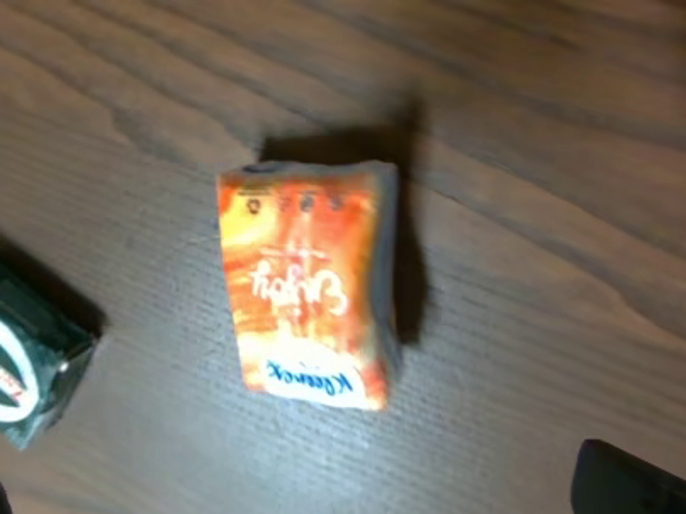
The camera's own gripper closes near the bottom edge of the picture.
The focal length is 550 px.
The teal packet located at (9, 353) is located 171 millimeters from the end effector's fingertips.
